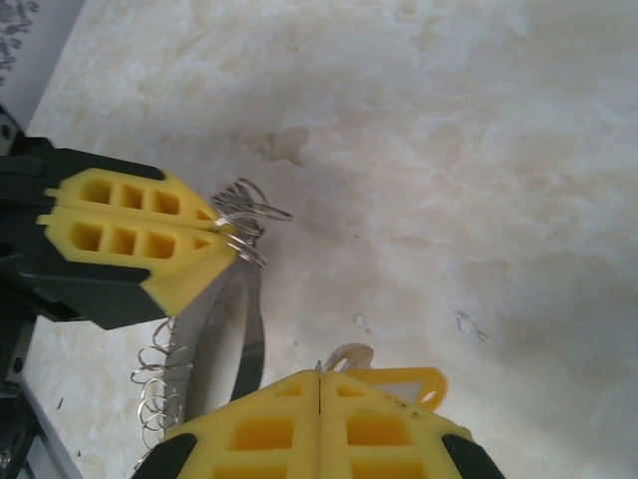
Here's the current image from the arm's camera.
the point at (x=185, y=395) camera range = 25.0 cm
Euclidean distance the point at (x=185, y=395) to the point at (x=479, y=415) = 17.9 cm
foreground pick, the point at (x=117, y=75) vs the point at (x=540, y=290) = the point at (x=540, y=290)
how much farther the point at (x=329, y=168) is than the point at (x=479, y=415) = 7.7 cm
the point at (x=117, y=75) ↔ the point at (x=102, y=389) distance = 34.0 cm
